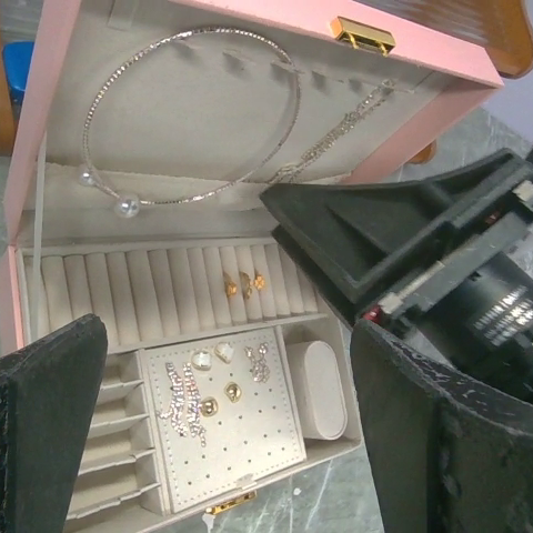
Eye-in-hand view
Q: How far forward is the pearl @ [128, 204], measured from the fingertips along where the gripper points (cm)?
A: 11.7 cm
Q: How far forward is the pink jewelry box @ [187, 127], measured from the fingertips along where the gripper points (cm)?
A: 12.9 cm
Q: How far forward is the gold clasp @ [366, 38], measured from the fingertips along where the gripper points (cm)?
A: 11.1 cm
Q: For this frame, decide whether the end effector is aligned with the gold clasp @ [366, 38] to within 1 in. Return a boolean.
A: False
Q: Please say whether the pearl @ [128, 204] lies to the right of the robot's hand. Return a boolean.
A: False
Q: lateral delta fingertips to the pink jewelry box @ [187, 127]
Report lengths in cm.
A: Left: 2.5 cm
